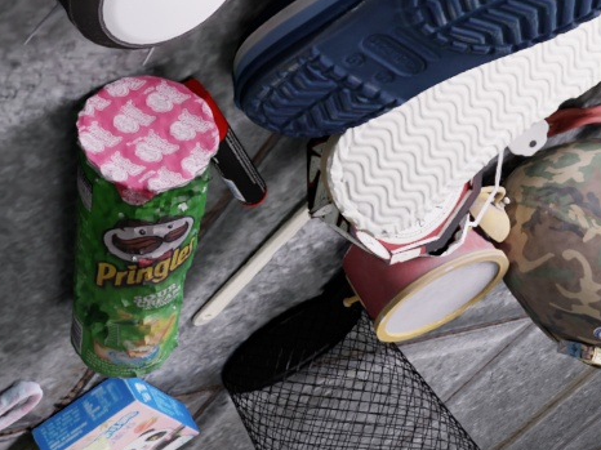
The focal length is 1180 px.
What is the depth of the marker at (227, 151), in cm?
69.8
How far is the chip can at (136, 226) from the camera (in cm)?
67.9
